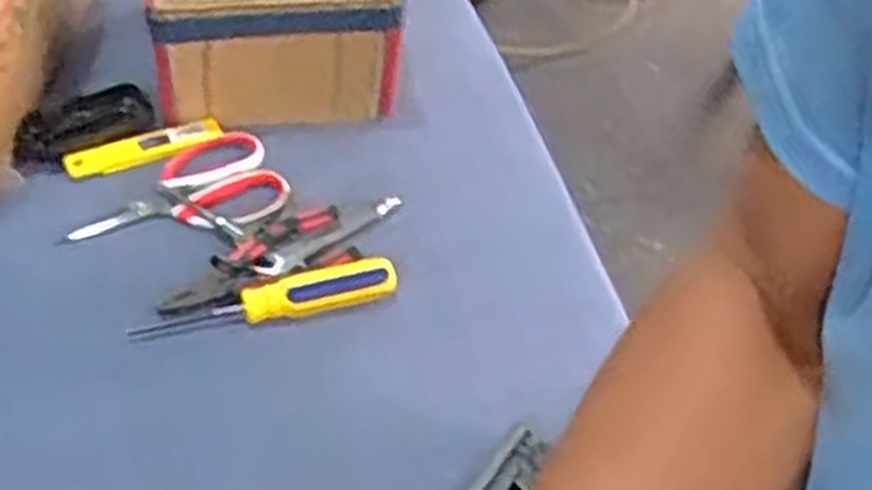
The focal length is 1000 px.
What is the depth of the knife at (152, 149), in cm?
84.8
